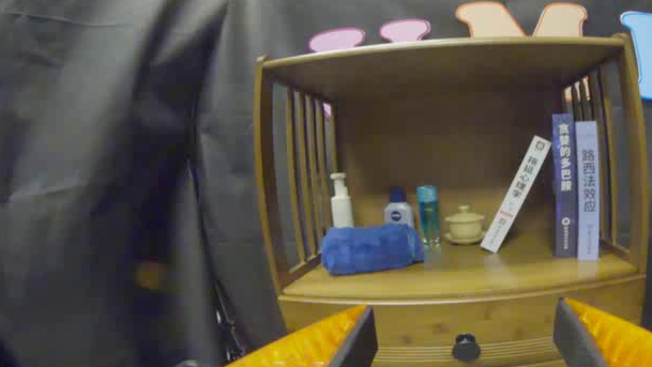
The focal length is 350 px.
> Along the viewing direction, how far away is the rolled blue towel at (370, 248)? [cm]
55.4 cm
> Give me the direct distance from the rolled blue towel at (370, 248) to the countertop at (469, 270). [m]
0.162 m
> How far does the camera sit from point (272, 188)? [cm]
52.4 cm
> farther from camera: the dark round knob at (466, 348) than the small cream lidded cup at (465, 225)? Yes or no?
no
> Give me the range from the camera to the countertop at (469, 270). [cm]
49.9 cm
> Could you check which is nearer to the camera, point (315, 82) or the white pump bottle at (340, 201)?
point (315, 82)
